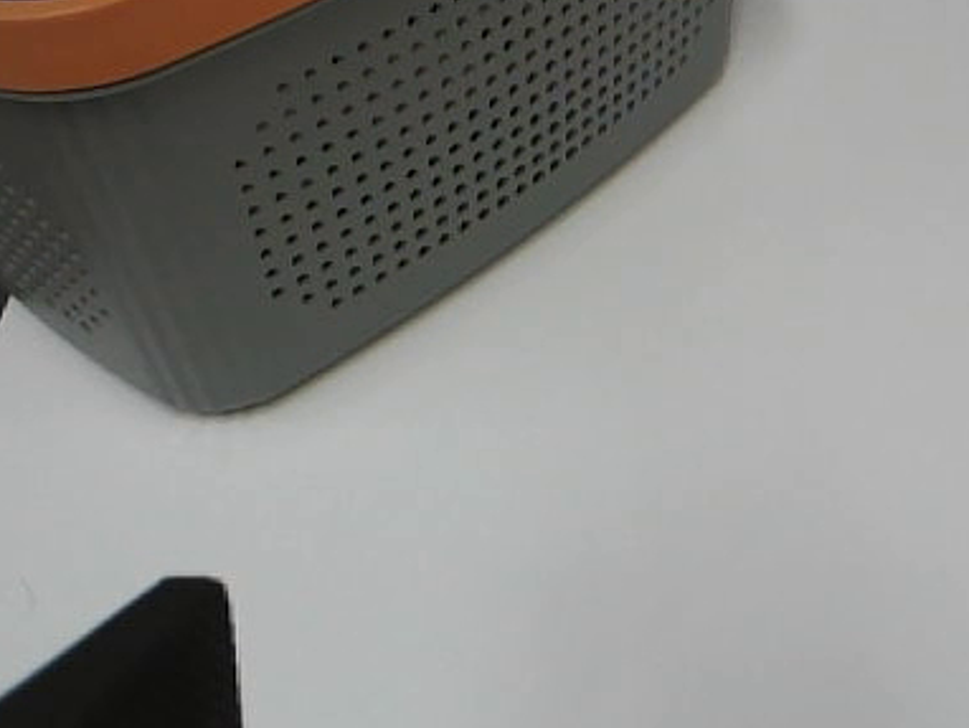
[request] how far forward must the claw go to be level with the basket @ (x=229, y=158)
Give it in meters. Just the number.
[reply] 0.290
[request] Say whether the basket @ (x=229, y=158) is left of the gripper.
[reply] yep
